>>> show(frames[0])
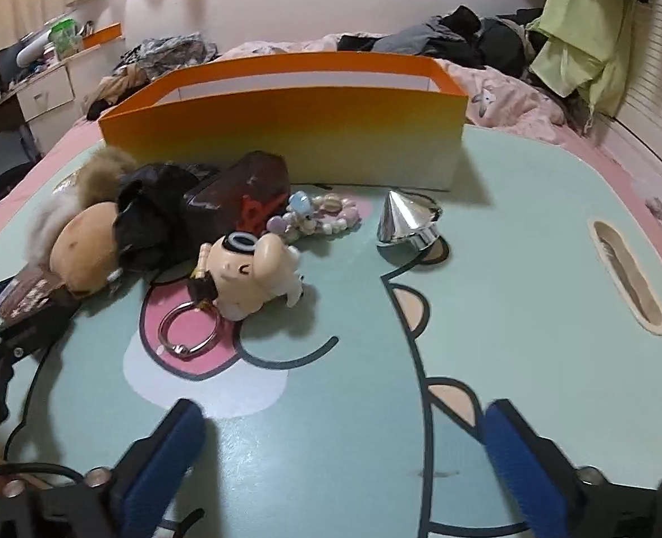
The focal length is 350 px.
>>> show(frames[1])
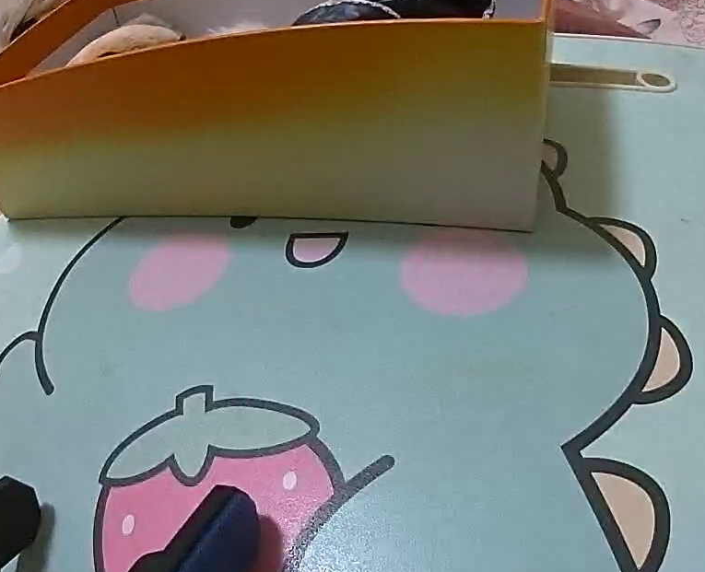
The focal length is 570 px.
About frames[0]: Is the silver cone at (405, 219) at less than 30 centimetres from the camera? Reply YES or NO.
YES
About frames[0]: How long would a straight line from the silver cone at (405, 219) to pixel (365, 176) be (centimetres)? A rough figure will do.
They're about 7 centimetres apart.
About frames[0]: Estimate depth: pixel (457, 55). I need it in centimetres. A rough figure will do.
It's roughly 84 centimetres from the lens.
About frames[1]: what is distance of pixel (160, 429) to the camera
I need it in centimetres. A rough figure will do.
I'd estimate 14 centimetres.
